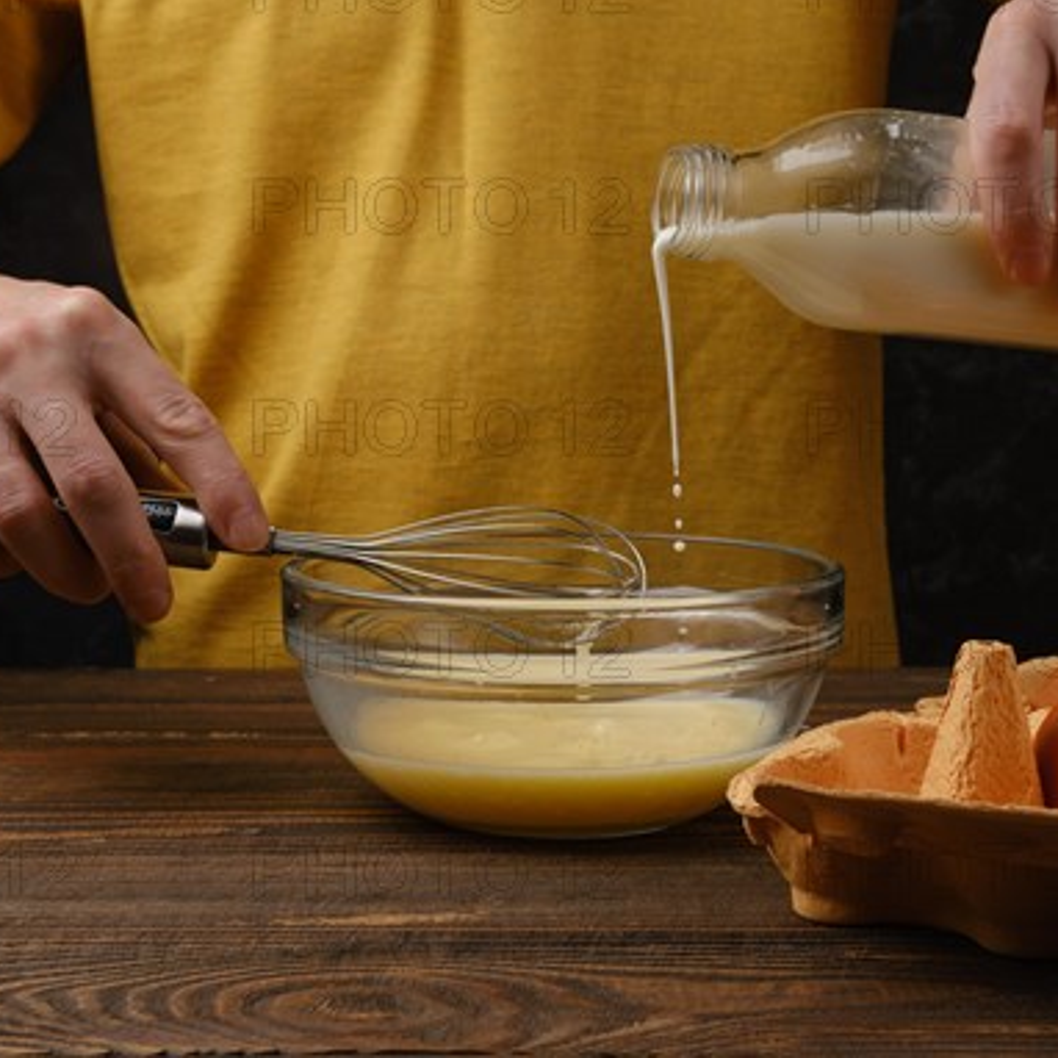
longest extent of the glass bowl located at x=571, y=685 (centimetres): 16.8
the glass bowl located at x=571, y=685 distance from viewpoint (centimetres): 97.2
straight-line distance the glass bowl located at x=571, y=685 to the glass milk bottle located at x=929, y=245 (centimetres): 19.7
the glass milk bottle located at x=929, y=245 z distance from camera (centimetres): 103.0
